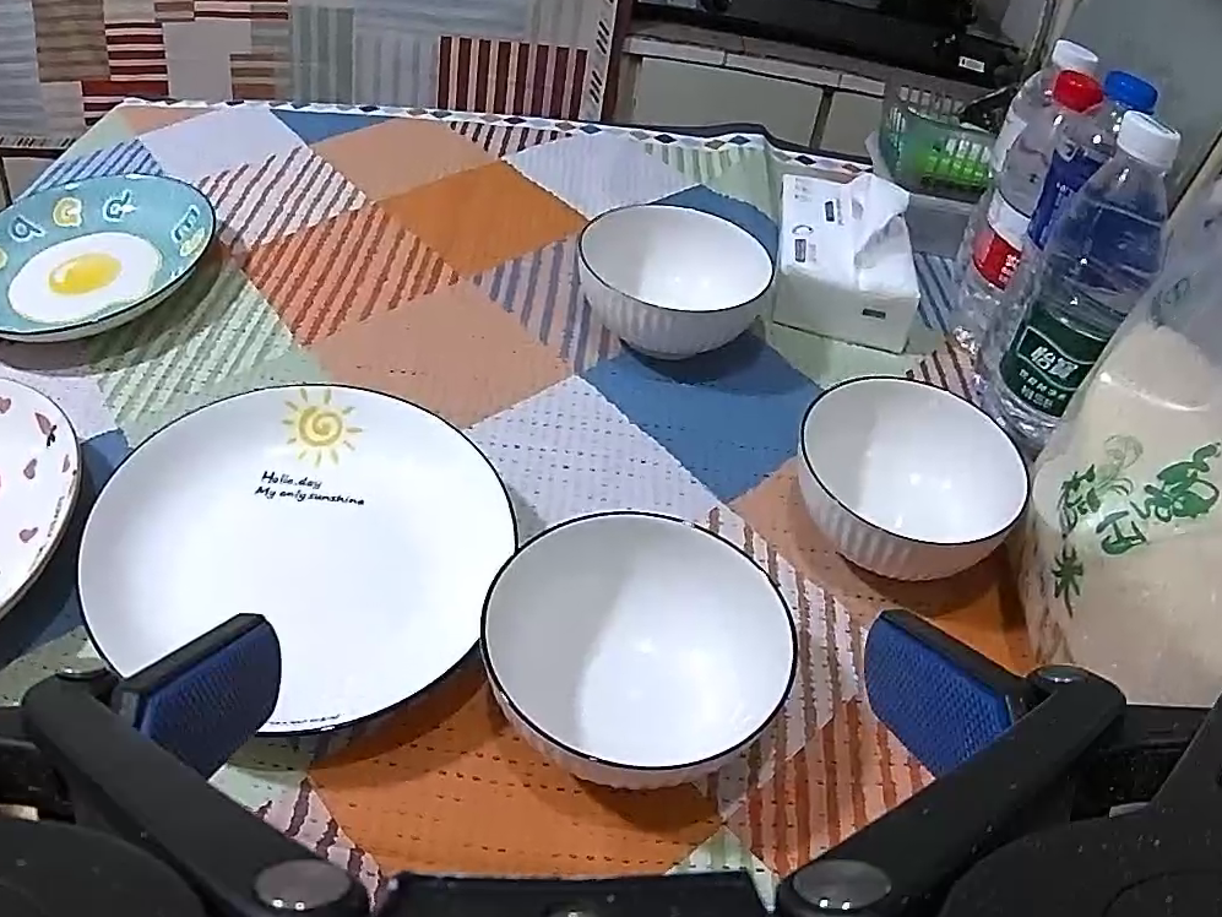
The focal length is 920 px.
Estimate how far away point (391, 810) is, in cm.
32.5
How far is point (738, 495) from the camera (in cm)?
46.8
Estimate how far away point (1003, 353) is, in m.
0.465
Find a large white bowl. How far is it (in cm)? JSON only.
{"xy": [674, 281], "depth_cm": 57.4}
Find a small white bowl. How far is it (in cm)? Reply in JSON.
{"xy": [640, 651], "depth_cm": 37.9}
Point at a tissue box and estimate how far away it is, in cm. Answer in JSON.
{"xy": [843, 237], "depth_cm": 56.9}
